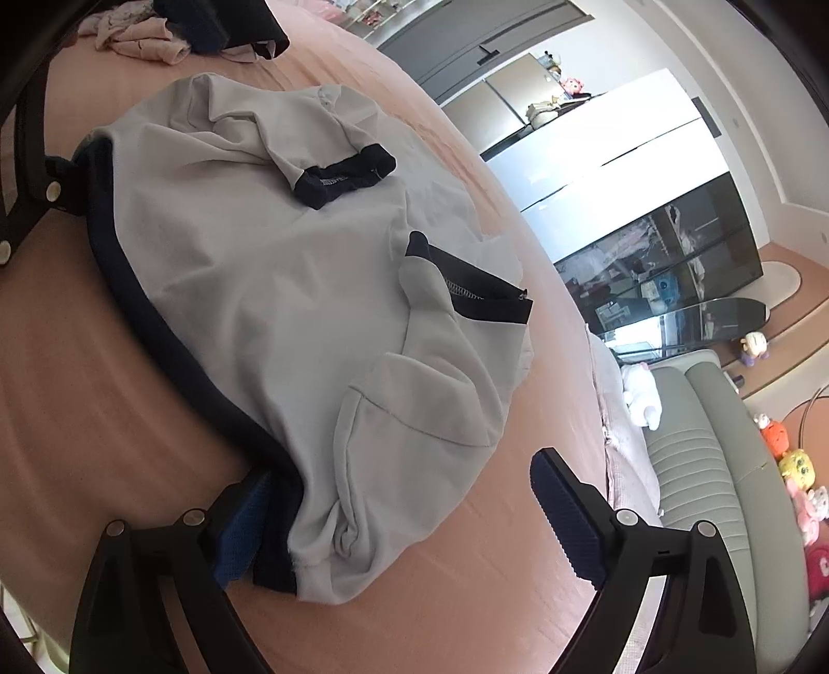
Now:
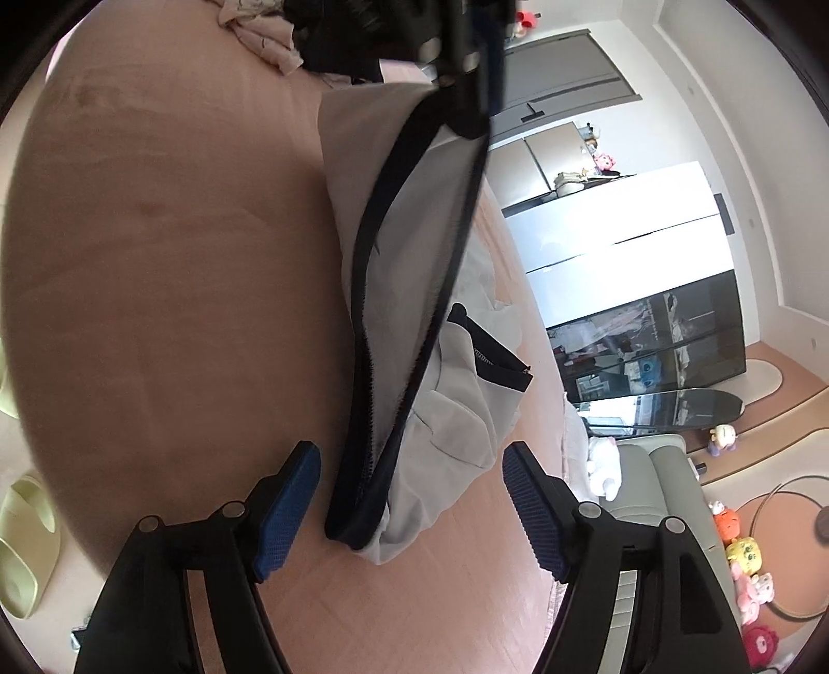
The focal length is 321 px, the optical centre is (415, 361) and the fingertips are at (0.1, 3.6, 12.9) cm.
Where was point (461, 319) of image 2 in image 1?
[422, 249]
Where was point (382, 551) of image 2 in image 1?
[339, 587]
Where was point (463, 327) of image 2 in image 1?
[426, 259]
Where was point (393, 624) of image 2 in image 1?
[386, 658]
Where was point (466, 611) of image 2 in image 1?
[499, 610]
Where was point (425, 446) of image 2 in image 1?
[402, 434]
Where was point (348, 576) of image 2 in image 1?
[298, 618]
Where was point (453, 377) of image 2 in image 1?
[426, 326]
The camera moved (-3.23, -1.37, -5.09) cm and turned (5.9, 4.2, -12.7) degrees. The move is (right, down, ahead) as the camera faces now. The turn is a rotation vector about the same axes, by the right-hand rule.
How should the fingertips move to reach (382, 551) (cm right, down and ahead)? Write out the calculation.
Match in image 1: (339, 587)
Lens distortion: too large to triangulate
Estimated depth: about 12.6 cm
Right of the camera: about -1.5 cm
Down from the camera: about 8.6 cm
Offset = (right, down, depth) - fingertips = (-1.5, 8.6, 12.6) - (0.1, 3.6, 12.9) = (-1.6, 5.0, -0.3) cm
Would the fingertips close on that exact spot? no
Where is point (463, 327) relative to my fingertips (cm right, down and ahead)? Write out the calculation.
Match in image 1: (426, 259)
Lens distortion: small
Corrected for the turn = (426, 259) rotated by (-5.9, -4.2, 12.7) degrees = (421, 296)
Shift in x = 421 - 463 = -42 px
Pixels from centre = 421 - 415 = 6 px
Depth = (focal length * move right - pixels from centre * move ahead) / shift = (321 * (-3.23) - 6 * (-5.09)) / (-42) = (-1036.83 - (-30.54)) / (-42) = -1006.29 / (-42) = 24.0 cm
Right of the camera = (x - centre x) * depth / focal length = (463 - 415) * 24.0 / 321 = 3.6 cm
Down from the camera = (y - centre y) * depth / focal length = (327 - 361) * 24.0 / 321 = -2.5 cm
Offset = (right, down, depth) - fingertips = (3.6, -2.5, 24.0) - (0.1, 3.6, 12.9) = (3.5, -6.1, 11.1) cm
Would the fingertips close on that exact spot? no
